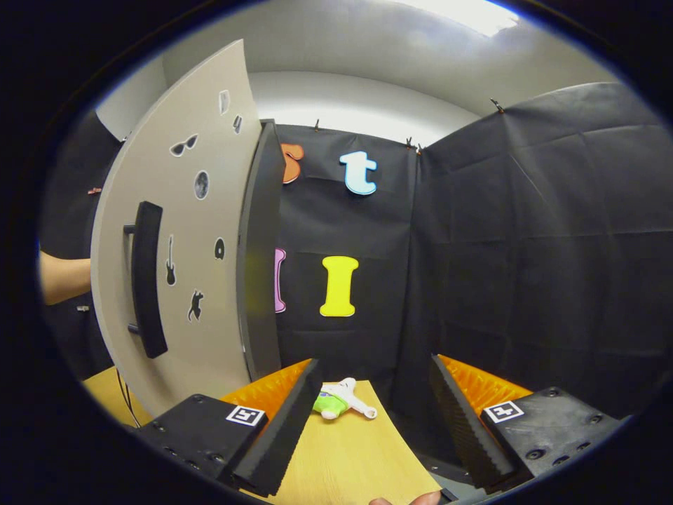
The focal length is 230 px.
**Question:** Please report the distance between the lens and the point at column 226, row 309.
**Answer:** 35.2 cm

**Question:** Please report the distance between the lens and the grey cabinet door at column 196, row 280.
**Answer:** 25.6 cm

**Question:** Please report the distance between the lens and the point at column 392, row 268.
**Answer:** 99.1 cm

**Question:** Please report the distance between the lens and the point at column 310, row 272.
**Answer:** 92.7 cm

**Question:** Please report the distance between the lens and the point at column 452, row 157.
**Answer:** 80.0 cm

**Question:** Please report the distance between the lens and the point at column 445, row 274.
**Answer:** 78.4 cm

